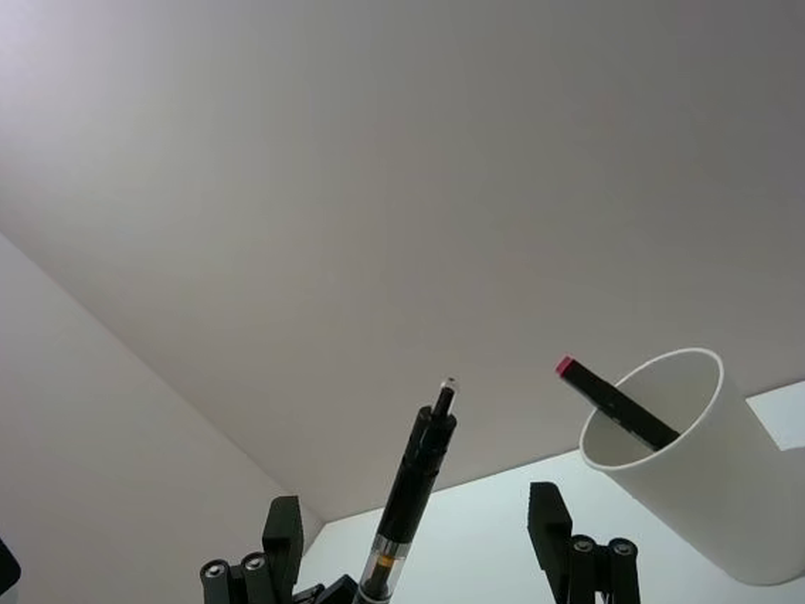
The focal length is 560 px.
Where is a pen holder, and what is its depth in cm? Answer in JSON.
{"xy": [724, 488], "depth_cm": 27.3}
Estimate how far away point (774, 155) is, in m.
0.318
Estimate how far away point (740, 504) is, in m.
0.276
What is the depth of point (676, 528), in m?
0.306
